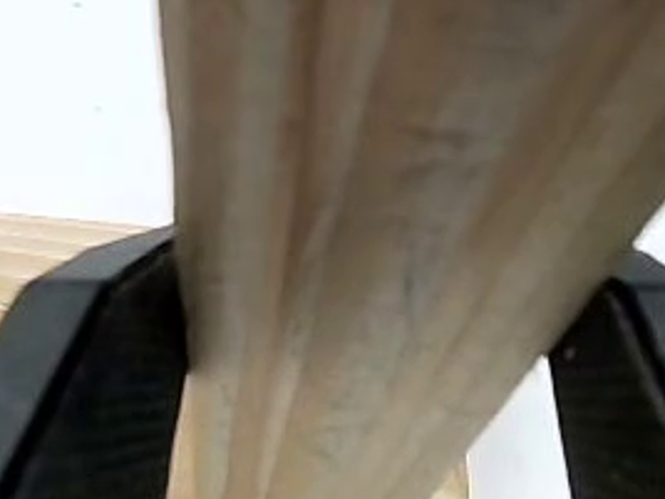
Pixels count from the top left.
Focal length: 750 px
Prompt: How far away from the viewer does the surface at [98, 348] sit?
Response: 7.0 cm.

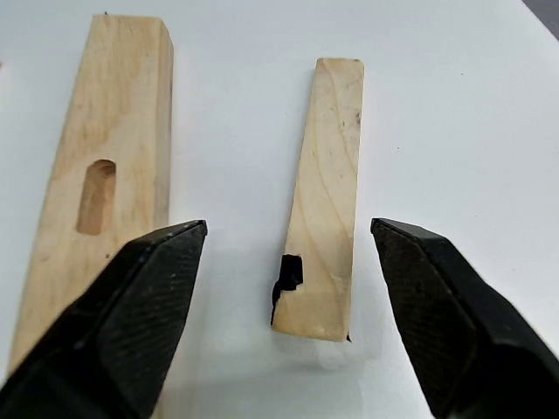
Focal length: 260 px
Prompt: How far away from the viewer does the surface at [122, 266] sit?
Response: 6.1 cm.

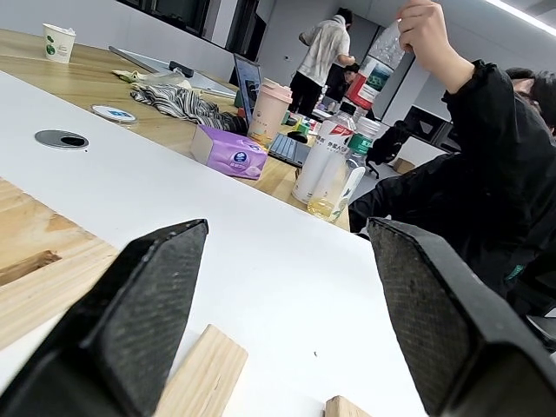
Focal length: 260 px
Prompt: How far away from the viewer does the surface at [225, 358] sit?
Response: 18.1 cm.

